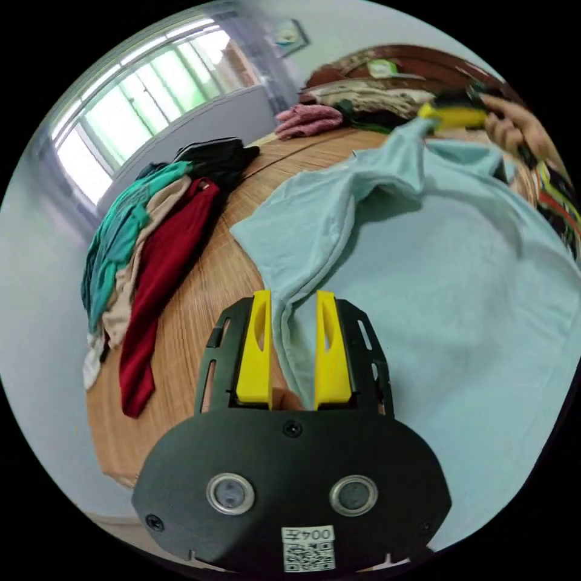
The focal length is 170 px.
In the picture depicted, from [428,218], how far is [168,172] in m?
0.850

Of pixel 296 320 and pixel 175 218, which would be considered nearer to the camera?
pixel 296 320

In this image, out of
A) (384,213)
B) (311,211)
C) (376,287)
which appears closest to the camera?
(376,287)

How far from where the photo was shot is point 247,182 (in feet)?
2.138

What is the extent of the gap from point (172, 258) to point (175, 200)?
0.273 metres

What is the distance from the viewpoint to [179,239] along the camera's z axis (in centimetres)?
44.4

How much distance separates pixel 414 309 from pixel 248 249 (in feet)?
1.071

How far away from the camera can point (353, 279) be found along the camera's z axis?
0.244 m

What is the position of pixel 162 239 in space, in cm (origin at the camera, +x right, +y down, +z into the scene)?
(-43.9, -19.1, 46.3)

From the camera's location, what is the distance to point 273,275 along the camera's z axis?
290 millimetres

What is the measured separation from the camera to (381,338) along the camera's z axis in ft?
0.629

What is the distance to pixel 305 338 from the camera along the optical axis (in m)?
0.222

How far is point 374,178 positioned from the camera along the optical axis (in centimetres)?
22.9

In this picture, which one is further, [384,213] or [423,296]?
[384,213]

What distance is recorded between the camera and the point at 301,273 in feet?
0.891

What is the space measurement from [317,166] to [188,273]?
0.571 m

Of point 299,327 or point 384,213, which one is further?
point 384,213

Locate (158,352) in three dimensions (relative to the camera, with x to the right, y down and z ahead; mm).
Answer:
(-341, 144, 342)

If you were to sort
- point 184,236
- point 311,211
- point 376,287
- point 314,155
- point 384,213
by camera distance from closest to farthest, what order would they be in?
1. point 376,287
2. point 384,213
3. point 311,211
4. point 184,236
5. point 314,155

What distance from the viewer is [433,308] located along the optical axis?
7.12 inches

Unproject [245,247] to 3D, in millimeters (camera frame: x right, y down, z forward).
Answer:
(-103, -106, 361)

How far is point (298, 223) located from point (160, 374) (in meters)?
0.474

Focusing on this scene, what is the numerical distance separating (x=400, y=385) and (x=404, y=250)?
0.662 ft
